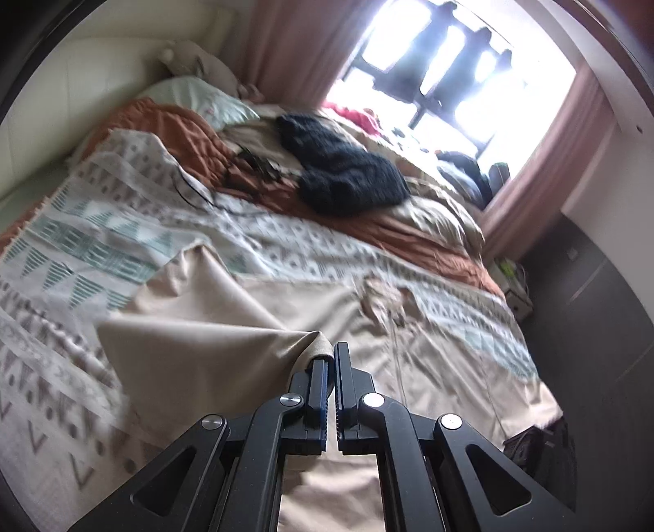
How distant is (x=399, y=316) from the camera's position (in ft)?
1.780

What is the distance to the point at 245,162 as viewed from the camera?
0.623 metres

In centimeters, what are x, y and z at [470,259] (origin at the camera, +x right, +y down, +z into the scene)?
(66.2, -11.8, 103.4)

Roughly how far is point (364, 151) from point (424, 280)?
0.554 meters

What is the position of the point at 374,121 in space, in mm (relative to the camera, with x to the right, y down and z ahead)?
(313, -1097, 1423)

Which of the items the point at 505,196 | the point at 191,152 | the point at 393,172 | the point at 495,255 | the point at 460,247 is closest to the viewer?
the point at 191,152

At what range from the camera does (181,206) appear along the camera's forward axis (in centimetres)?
46.4

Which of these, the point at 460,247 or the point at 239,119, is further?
the point at 460,247

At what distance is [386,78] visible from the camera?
1237 mm

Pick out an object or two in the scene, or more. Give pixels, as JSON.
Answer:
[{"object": "patterned blanket", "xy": [102, 229]}]

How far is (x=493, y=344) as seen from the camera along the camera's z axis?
68.3 cm

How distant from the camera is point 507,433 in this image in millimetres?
423

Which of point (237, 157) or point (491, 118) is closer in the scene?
point (237, 157)

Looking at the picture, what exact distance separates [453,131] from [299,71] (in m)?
1.726

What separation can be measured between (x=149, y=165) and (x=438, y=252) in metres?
0.962

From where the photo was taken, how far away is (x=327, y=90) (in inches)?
40.37

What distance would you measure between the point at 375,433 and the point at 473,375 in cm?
61.9

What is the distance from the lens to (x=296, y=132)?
800 mm
